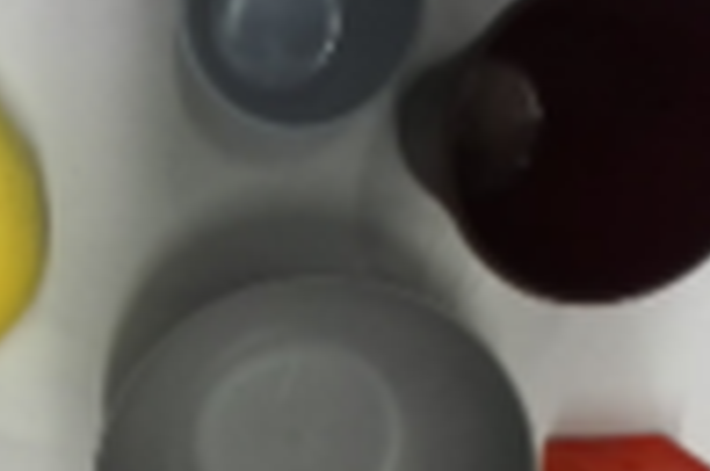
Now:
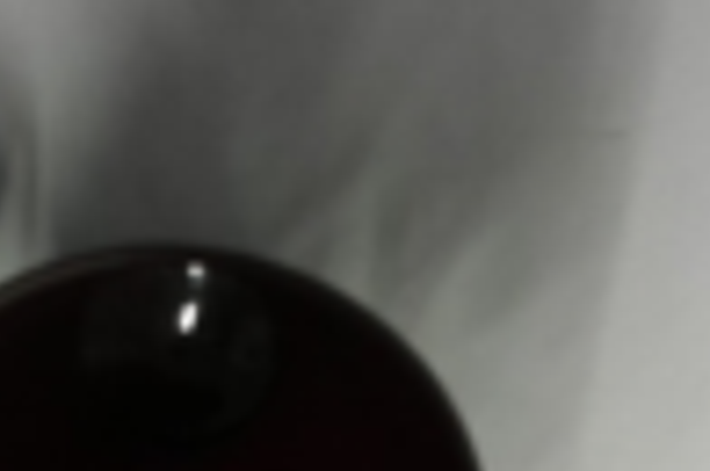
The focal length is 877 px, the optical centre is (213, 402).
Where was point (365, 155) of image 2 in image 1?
out of view
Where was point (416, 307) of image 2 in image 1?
hidden
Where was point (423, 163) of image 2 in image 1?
out of view
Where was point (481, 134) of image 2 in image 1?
out of view
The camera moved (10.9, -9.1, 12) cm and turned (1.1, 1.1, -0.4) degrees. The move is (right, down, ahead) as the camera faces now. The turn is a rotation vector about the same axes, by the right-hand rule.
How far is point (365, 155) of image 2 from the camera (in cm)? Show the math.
Match in image 1: out of view, so can't triangulate
Depth ≈ 23.5 cm
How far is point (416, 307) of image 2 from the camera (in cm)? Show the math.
Match in image 1: hidden, so can't triangulate
Depth ≈ 24.8 cm
